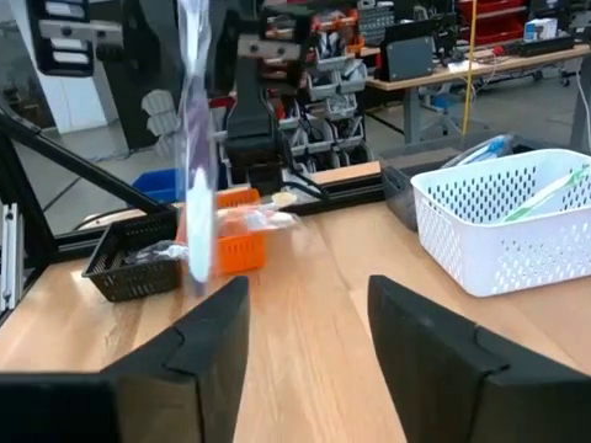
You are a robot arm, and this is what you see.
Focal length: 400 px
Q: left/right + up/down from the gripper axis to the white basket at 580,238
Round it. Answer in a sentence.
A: The gripper should go 27 centimeters right and 8 centimeters down.
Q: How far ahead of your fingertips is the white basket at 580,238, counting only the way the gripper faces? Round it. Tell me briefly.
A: 23 centimeters more.
